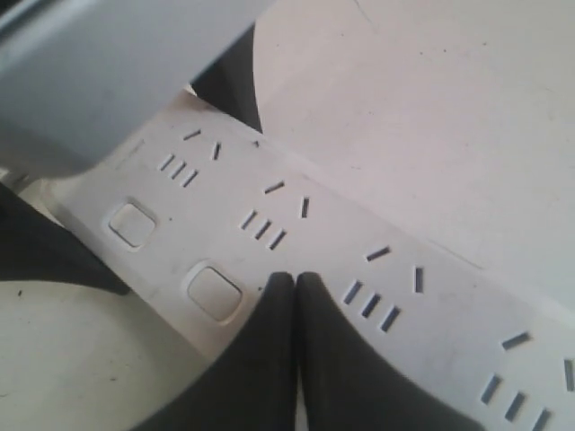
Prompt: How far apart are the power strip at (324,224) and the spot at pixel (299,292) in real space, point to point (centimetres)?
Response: It comes to 2.3 cm.

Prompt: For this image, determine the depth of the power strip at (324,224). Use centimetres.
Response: 12.5 cm, roughly.

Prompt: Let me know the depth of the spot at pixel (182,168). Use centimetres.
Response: Approximately 14.1 cm.

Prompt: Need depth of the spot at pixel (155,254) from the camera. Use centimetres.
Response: Roughly 13.1 cm.

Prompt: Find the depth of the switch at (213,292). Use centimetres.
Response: It's roughly 12.3 cm from the lens.

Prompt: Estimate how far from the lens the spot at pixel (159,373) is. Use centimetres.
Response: Its depth is about 14.2 cm.

